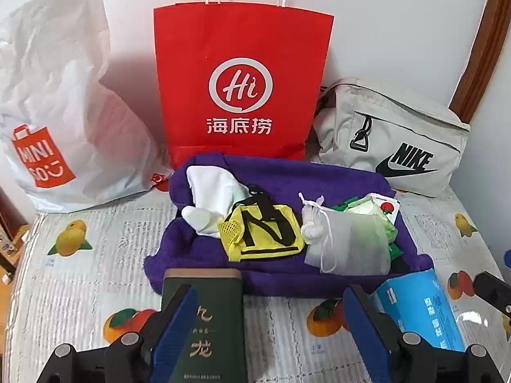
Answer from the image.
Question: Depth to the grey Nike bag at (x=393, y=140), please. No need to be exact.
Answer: Looks like 38 cm.

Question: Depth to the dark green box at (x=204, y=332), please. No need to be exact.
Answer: Looks like 20 cm.

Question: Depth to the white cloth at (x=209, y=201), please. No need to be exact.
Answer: Looks like 32 cm.

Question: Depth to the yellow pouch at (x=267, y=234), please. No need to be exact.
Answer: Looks like 31 cm.

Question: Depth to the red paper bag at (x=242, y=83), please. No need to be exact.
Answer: Looks like 29 cm.

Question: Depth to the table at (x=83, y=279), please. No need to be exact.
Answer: Looks like 26 cm.

